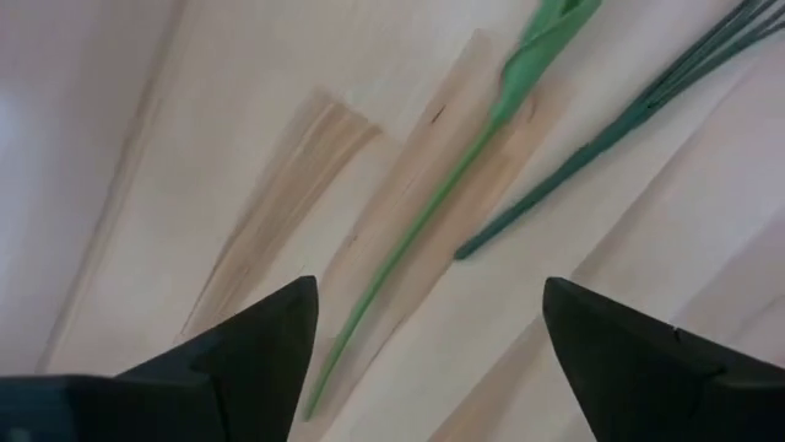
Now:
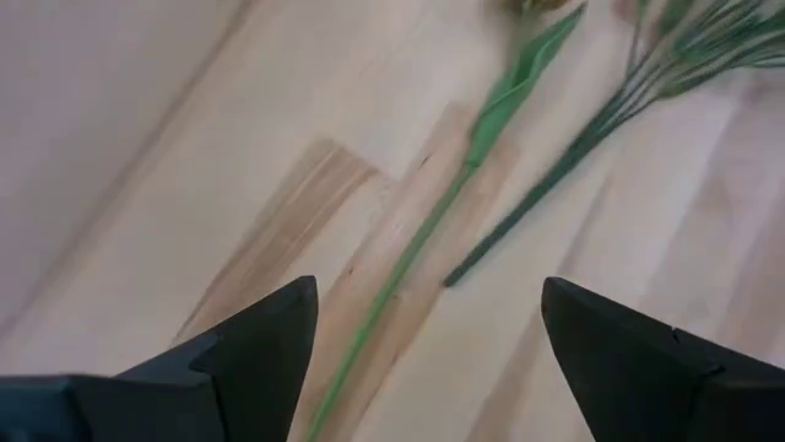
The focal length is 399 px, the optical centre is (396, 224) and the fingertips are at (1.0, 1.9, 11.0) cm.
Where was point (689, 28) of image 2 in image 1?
out of view
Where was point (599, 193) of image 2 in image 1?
[683, 148]
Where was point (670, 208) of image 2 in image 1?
out of view
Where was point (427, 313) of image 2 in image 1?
[433, 285]
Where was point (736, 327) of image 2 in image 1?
out of view
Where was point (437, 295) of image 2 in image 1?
[446, 267]
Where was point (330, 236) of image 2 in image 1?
[331, 202]
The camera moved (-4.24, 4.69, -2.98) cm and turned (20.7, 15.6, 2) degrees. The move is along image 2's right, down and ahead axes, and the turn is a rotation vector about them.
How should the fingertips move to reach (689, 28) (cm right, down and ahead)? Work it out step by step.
Match in image 1: out of view, so can't triangulate
Depth ≈ 21.4 cm
Right of the camera ≈ 16.0 cm
Down from the camera ≈ -10.7 cm
Offset = (right, down, depth) - fingertips = (16.0, -10.7, 21.4) - (1.0, 1.9, 11.0) = (15.0, -12.6, 10.4) cm
Between the fingers? no
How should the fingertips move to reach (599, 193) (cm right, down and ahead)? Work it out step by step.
Match in image 1: (683, 148)
Lens distortion: small
Corrected for the turn = (683, 148) rotated by (-20.7, -15.6, -2) degrees = (541, 288)
Parallax in y = 288 - 193 = 95 px
Pixels from centre = 288 - 224 = 64 px
Depth = (focal length * move down - pixels from centre * move ahead) / parallax = (399 * 4.69 - 64 * (-2.98)) / 95 = (1871.31 - (-190.72)) / 95 = 2062.03 / 95 = 21.7 cm
Right of the camera = (x - centre x) * depth / focal length = (599 - 396) * 21.7 / 399 = 11.0 cm
Down from the camera = (y - centre y) * depth / focal length = (193 - 224) * 21.7 / 399 = -1.7 cm
Offset = (right, down, depth) - fingertips = (11.0, -1.7, 21.7) - (1.0, 1.9, 11.0) = (10.0, -3.6, 10.7) cm
Between the fingers? no
